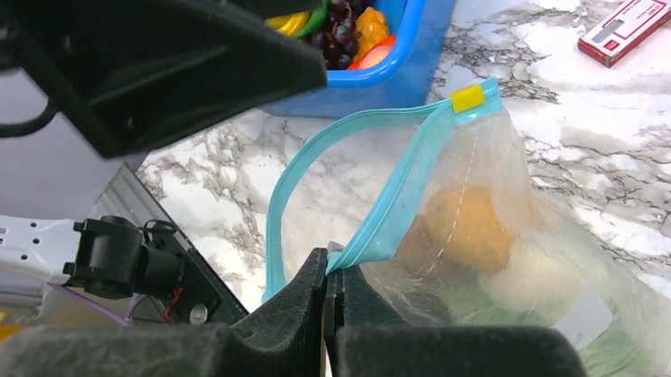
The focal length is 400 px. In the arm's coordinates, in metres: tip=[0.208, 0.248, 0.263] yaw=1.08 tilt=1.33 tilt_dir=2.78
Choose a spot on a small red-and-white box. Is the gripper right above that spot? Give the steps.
Small red-and-white box: pixel (644, 13)
Spot straight below the gripper: (473, 329)
Error right in the image ≈ 0.194 m
Error up in the image ≈ 0.258 m
Image right, in the arm's axes = (cos(yaw), sin(yaw)) = (cos(1.08), sin(1.08)) = (0.471, 0.882)
Image up, in the arm's axes = (-sin(yaw), cos(yaw)) = (-0.882, 0.471)
Move = error right × image right + error up × image up = 0.194 × (0.471, 0.882) + 0.258 × (-0.882, 0.471) = (-0.136, 0.293) m
Target = tip + move = (0.208, 0.248) + (-0.136, 0.293) = (0.072, 0.541) m
Length of the move = √((-0.136)² + 0.293²) = 0.323 m
Lined up (within 0.02 m)? 0.323 ≥ 0.02, so no
